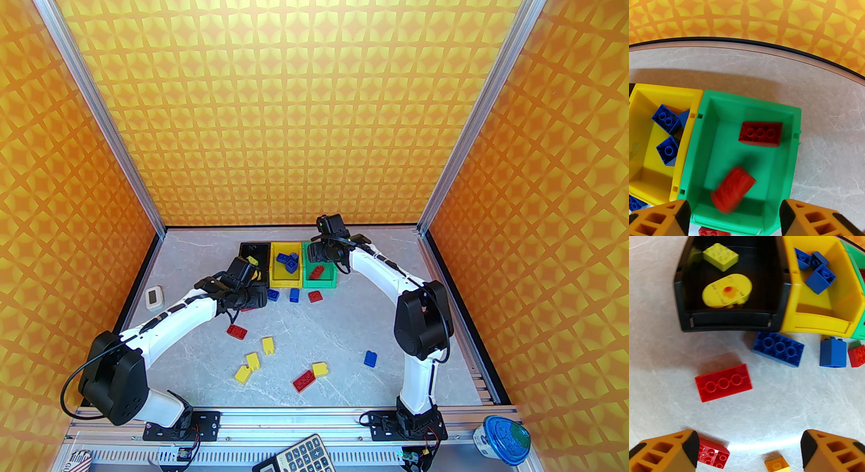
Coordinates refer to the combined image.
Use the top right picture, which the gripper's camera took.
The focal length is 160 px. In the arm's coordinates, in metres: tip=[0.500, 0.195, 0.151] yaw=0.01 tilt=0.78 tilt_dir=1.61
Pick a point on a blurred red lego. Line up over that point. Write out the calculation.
Blurred red lego: pixel (733, 189)
Going straight down, the gripper lands at: (735, 188)
Gap right in the picture: about -0.002 m
Gap up in the picture: about -0.001 m
Picture right, in the arm's axes = (cos(yaw), sin(yaw)) = (cos(0.01), sin(0.01)) = (1.000, 0.010)
Picture up, in the arm's axes = (-sin(yaw), cos(yaw)) = (-0.010, 1.000)
Move = gap right * picture right + gap up * picture up = -0.002 * (1.000, 0.010) + (-0.001) * (-0.010, 1.000) = (-0.002, -0.001) m
New position = tip + move = (0.500, 0.195) + (-0.002, -0.001) = (0.498, 0.194) m
Distance to move = sqrt((-0.002)^2 + (-0.001)^2) = 0.002 m
Lined up before moving (within 0.02 m)? 0.002 < 0.02, so yes
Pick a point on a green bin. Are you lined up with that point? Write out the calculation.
Green bin: pixel (787, 143)
Going straight down, the gripper lands at: (735, 188)
Gap right in the picture: about 0.063 m
Gap up in the picture: about 0.052 m
Picture right, in the arm's axes = (cos(yaw), sin(yaw)) = (cos(0.01), sin(0.01)) = (1.000, 0.010)
Picture up, in the arm's axes = (-sin(yaw), cos(yaw)) = (-0.010, 1.000)
Move = gap right * picture right + gap up * picture up = 0.063 * (1.000, 0.010) + 0.052 * (-0.010, 1.000) = (0.062, 0.053) m
New position = tip + move = (0.500, 0.195) + (0.062, 0.053) = (0.562, 0.248) m
Distance to move = sqrt(0.062^2 + 0.053^2) = 0.082 m
Lined up (within 0.02 m)? 0.082 >= 0.02, so no
